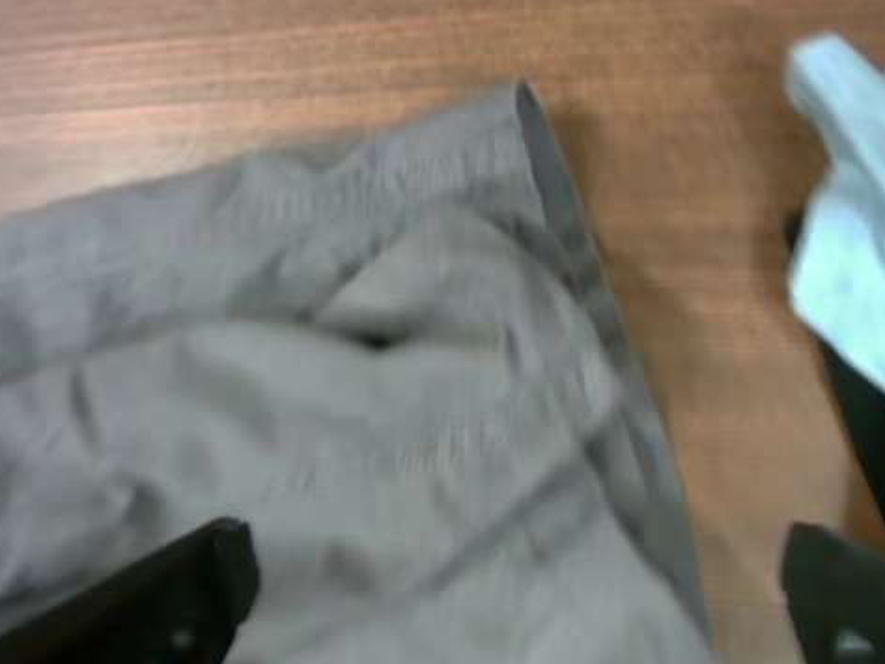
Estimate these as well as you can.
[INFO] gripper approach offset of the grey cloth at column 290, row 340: 13 cm
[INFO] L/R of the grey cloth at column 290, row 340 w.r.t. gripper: left
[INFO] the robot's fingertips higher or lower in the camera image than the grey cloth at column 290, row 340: lower
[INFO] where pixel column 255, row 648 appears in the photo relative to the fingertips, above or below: below
